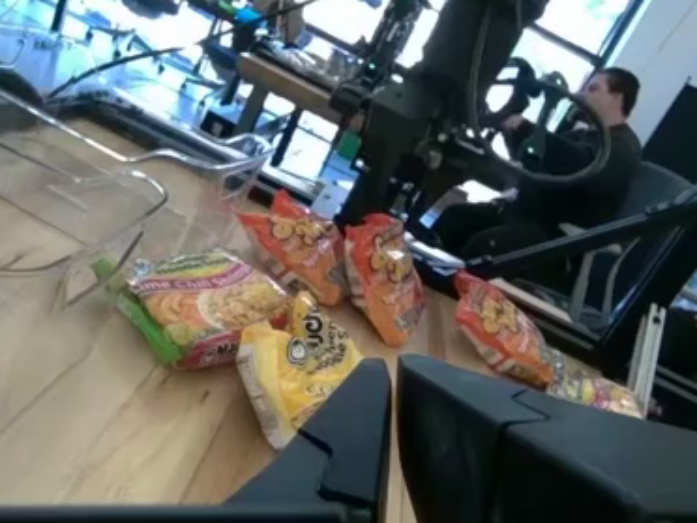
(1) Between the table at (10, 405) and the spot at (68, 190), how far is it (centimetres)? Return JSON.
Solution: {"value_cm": 27.6}
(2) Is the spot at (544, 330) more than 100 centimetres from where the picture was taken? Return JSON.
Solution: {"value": false}
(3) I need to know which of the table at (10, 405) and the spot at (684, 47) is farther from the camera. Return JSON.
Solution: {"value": "spot at (684, 47)"}
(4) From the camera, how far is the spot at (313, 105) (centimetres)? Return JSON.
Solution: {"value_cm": 212.6}
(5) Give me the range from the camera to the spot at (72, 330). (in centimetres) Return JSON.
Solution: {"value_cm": 36.8}
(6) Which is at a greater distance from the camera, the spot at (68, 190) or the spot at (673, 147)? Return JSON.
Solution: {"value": "spot at (673, 147)"}
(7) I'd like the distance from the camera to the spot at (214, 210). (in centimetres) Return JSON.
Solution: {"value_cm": 65.4}
